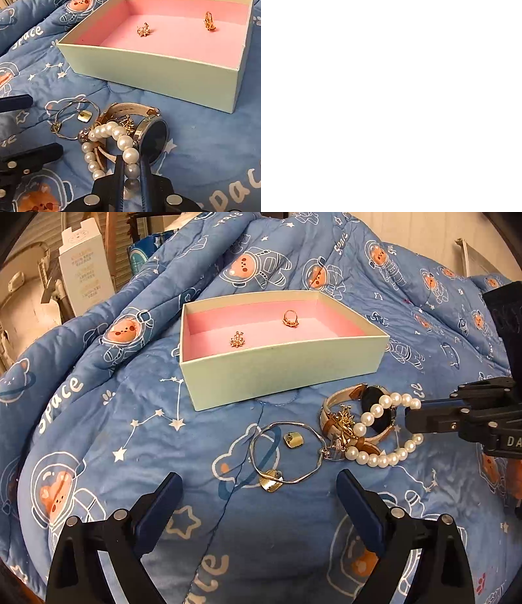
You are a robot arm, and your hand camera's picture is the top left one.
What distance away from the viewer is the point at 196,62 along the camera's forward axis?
0.133m

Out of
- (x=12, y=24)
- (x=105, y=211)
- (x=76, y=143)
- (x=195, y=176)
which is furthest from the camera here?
(x=12, y=24)

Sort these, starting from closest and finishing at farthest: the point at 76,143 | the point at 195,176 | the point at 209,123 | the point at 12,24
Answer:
the point at 195,176 → the point at 209,123 → the point at 76,143 → the point at 12,24

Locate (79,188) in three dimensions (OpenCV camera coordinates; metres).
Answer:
(-0.041, 0.066, 0.148)

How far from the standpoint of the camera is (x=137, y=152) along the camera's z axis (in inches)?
4.65

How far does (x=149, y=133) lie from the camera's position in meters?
0.135

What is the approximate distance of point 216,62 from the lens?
0.192 metres

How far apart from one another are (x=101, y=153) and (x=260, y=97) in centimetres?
14.6

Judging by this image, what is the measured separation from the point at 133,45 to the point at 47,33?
6.80 inches

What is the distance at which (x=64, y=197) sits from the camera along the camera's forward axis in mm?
144

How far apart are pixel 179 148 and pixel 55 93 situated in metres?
0.165

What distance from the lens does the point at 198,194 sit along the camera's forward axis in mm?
121

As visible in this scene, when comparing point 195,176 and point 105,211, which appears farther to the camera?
point 195,176

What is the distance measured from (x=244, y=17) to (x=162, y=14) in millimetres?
125

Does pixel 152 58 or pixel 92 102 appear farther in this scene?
pixel 92 102

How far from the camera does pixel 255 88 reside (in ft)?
0.517

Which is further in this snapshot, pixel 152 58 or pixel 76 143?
pixel 76 143

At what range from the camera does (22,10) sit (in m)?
0.306

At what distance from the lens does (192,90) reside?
15.8 cm

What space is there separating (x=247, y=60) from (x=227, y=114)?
0.243ft

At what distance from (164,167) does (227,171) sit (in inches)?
1.84

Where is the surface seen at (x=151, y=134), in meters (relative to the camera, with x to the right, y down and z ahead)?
(0.014, 0.020, 0.137)

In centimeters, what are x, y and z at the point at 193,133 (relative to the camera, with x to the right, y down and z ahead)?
(5.0, 2.2, 15.3)
